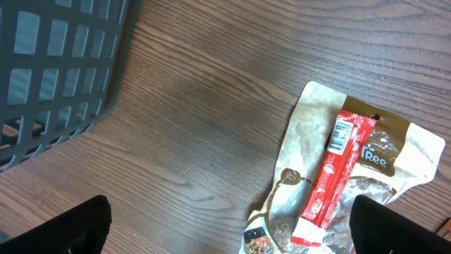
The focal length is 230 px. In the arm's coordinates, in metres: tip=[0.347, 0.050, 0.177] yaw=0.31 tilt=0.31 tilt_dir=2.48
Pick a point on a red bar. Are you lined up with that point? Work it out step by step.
Red bar: at (335, 169)
Spot straight below the gripper: (253, 126)
Error right in the image ≈ 0.085 m
Error up in the image ≈ -0.033 m
Image right, in the arm's axes = (cos(yaw), sin(yaw)) = (cos(0.31), sin(0.31)) = (0.952, 0.305)
Image up, in the arm's axes = (-sin(yaw), cos(yaw)) = (-0.305, 0.952)
Move = error right × image right + error up × image up = 0.085 × (0.952, 0.305) + (-0.033) × (-0.305, 0.952) = (0.091, -0.005) m
Target = tip + move = (0.347, 0.050) + (0.091, -0.005) = (0.438, 0.045) m
Distance to move = √(0.091² + (-0.005)²) = 0.091 m
Lined up (within 0.02 m)? 0.091 ≥ 0.02, so no
